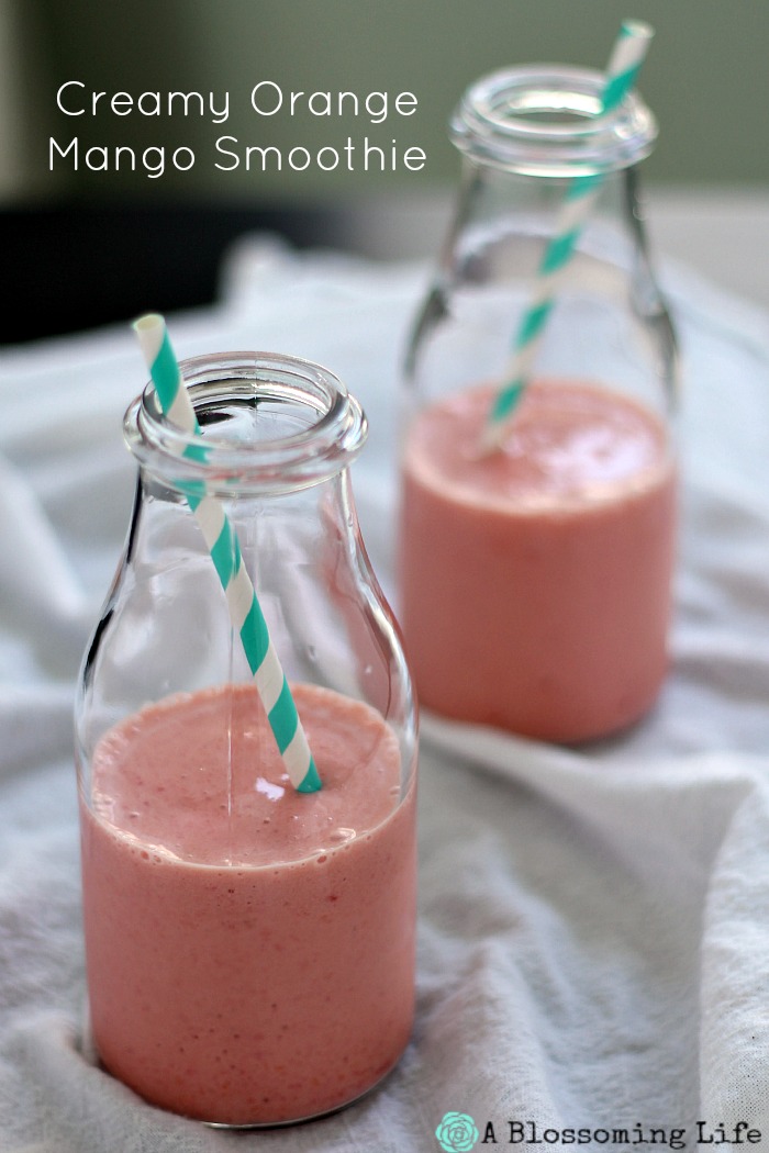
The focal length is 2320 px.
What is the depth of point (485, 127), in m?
0.552
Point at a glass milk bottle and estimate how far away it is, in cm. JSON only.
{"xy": [203, 774], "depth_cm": 45.1}
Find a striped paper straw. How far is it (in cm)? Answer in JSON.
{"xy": [231, 563], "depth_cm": 42.8}
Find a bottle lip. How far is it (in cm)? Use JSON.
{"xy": [243, 441], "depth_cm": 44.1}
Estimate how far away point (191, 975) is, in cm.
44.4
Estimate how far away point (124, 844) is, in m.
0.443
